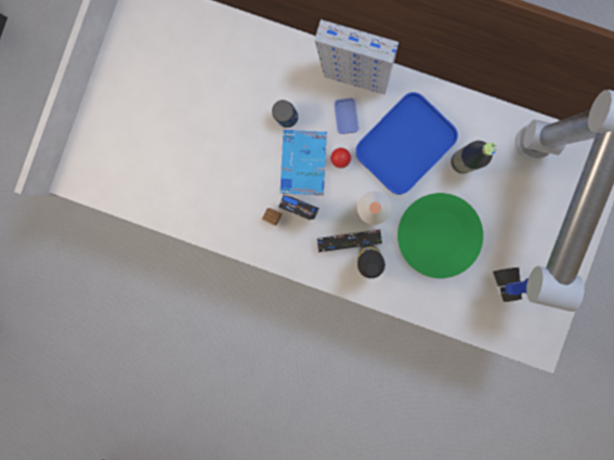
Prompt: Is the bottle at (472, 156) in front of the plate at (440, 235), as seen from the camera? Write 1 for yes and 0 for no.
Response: 1

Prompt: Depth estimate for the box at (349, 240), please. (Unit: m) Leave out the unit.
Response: 1.4

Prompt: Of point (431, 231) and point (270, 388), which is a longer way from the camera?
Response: point (270, 388)

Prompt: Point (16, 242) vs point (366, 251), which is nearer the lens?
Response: point (366, 251)

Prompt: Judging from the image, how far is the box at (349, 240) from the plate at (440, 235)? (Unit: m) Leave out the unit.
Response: 0.3

